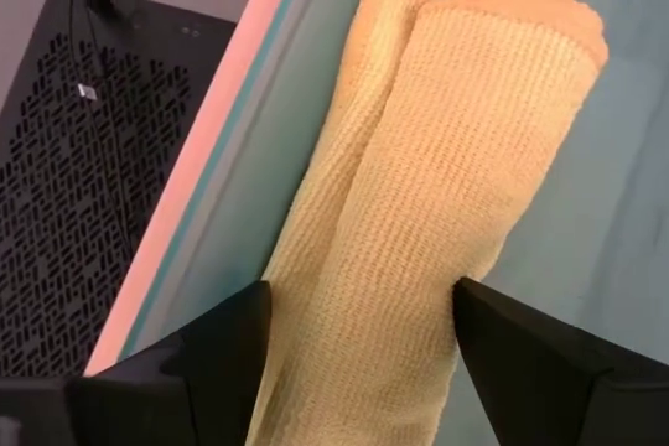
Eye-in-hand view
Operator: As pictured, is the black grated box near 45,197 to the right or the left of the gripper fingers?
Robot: Left
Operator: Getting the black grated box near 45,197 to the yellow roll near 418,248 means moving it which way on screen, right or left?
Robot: Right
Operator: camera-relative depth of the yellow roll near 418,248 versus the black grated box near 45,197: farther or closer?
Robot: Closer
